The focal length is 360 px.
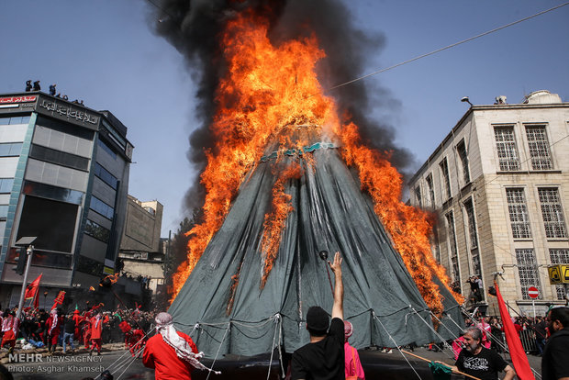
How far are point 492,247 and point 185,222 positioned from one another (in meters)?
19.1

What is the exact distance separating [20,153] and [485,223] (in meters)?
37.1

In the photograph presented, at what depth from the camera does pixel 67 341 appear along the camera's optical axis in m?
15.3

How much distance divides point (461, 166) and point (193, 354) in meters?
27.8

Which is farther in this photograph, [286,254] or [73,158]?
[73,158]

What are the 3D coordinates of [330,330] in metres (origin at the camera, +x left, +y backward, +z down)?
(-0.39, -2.97, 1.17)

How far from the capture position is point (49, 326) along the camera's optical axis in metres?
14.2

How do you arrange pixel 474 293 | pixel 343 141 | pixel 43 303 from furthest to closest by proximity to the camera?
1. pixel 43 303
2. pixel 474 293
3. pixel 343 141

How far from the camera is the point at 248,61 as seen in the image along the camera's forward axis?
1106 cm

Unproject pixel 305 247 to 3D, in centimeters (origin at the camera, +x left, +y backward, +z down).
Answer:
(-48, -825, 132)

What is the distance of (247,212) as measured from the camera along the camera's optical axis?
8.66 m

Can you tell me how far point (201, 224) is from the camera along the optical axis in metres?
10.7

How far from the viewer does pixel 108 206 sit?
37.7 meters

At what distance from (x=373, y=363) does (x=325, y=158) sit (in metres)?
7.13

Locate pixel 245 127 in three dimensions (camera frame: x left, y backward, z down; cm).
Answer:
(116, -1068, -188)

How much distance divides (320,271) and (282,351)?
1.81m

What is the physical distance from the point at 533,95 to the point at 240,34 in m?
26.4

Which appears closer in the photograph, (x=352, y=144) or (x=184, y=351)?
(x=184, y=351)

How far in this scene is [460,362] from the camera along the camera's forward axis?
4.78 meters

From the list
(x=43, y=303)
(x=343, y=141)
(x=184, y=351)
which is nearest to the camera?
(x=184, y=351)

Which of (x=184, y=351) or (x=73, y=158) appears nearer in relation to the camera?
(x=184, y=351)

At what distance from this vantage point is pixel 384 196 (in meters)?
9.53

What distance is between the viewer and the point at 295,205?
881 cm
